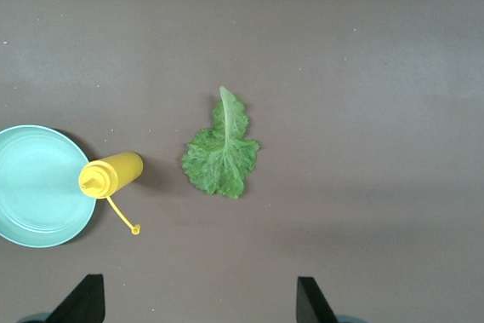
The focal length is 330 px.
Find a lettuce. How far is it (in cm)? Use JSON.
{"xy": [223, 150], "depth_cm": 51.7}
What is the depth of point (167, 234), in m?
0.555
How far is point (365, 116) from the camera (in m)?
0.526
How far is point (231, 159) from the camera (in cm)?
52.2
